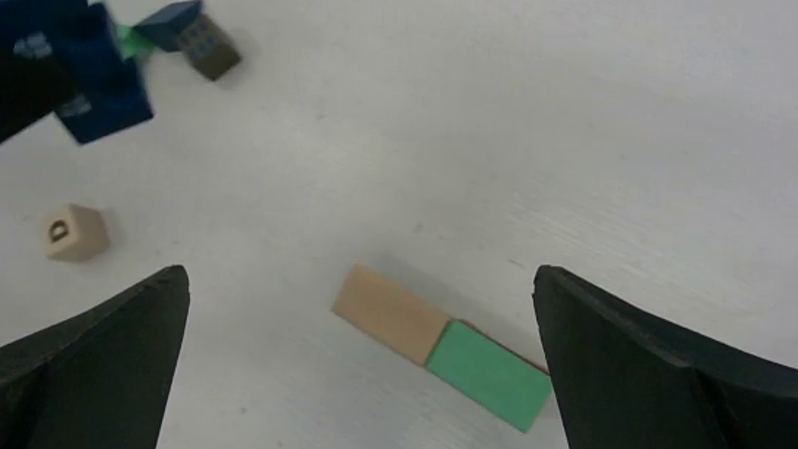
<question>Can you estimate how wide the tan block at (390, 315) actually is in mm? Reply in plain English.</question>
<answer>The tan block at (390, 315) measures 30 millimeters across.</answer>
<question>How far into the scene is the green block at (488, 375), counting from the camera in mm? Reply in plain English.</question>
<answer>The depth at the green block at (488, 375) is 283 millimeters.</answer>
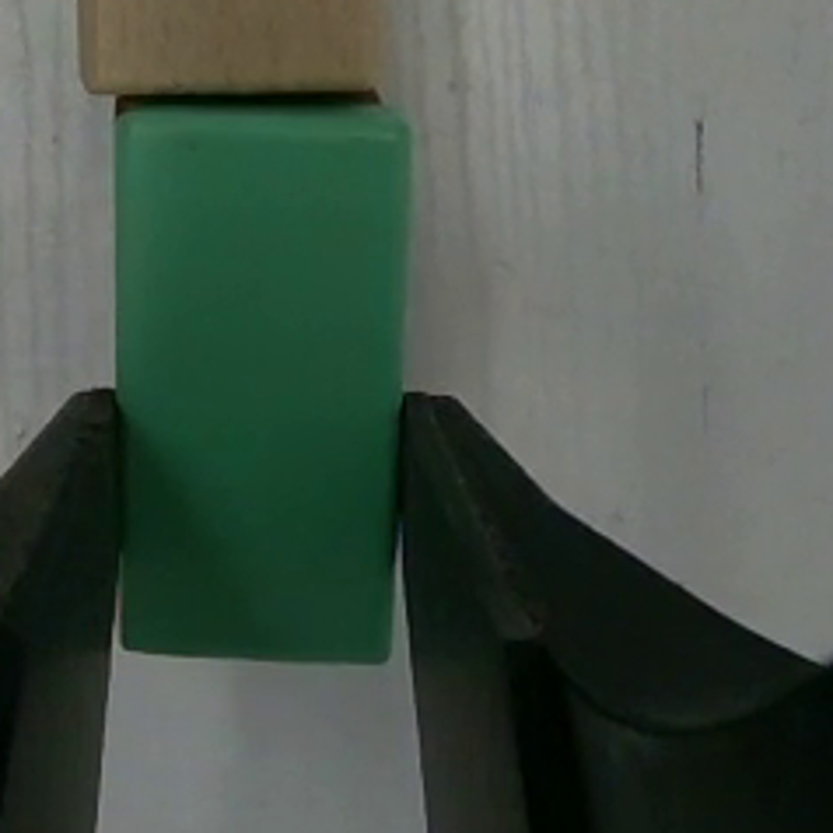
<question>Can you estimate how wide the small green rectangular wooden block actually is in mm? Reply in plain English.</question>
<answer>The small green rectangular wooden block measures 29 millimeters across.</answer>
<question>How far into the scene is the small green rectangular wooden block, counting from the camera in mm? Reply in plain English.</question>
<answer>The depth at the small green rectangular wooden block is 139 millimeters.</answer>
